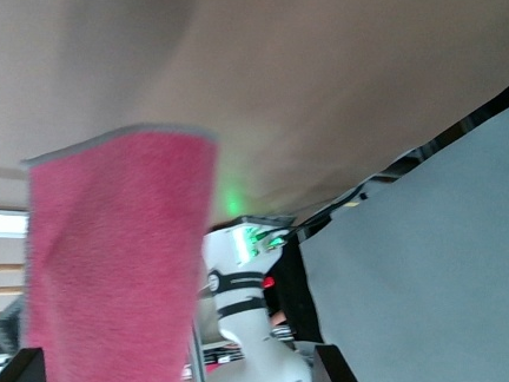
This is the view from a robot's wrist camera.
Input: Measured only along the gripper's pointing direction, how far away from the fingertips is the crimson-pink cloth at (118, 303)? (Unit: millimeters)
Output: about 117 mm
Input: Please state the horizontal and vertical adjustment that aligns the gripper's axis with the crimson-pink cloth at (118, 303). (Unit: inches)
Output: 1.8 in left / 1.1 in down
